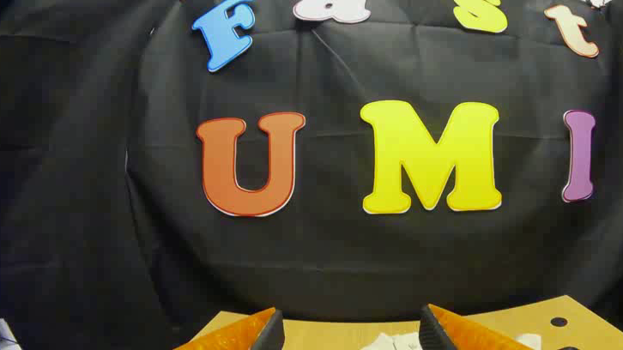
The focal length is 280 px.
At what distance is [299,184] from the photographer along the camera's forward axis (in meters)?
0.650

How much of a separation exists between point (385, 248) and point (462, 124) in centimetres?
38.6

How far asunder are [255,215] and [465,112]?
0.594m

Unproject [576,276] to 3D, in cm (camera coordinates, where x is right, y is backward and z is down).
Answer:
(79.7, -48.4, 33.9)

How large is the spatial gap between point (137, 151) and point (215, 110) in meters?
0.288

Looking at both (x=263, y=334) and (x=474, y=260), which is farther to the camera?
(x=474, y=260)

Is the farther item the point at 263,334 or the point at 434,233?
the point at 434,233

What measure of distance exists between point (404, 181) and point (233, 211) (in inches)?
16.92

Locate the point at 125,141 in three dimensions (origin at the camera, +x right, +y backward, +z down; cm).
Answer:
(-59.5, -72.3, -13.2)

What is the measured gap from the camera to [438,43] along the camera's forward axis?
609 mm

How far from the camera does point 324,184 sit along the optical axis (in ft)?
2.087

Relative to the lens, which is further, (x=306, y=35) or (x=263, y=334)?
(x=306, y=35)

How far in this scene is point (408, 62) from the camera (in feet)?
2.021

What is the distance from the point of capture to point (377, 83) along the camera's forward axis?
0.624 meters

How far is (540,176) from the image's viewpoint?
1.746ft

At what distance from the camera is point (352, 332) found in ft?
1.865

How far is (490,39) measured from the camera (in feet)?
1.925

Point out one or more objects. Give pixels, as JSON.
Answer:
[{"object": "wooden table", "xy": [581, 316]}]
